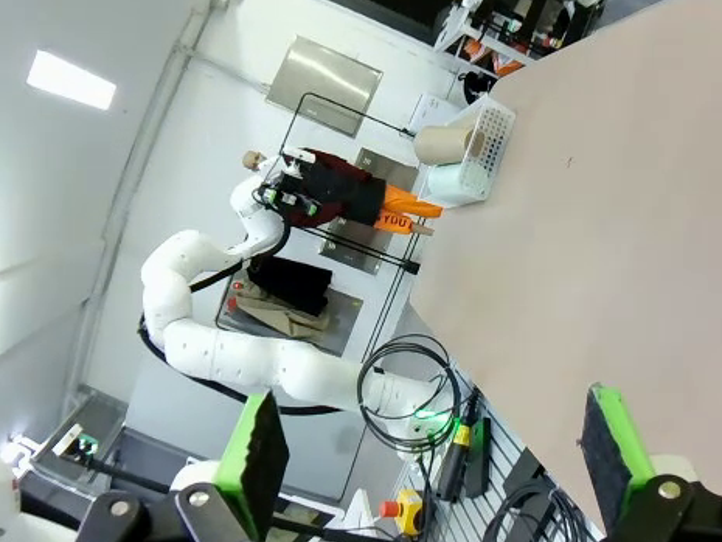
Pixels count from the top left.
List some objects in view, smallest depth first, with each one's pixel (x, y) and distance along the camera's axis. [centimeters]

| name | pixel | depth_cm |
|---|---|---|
| yellow and black screwdriver | [455, 458] | 105.3 |
| yellow object | [410, 503] | 108.3 |
| white plastic basket | [469, 180] | 109.7 |
| brown paper roll | [437, 145] | 113.8 |
| ceiling light | [48, 72] | 217.7 |
| black cloth | [303, 286] | 431.6 |

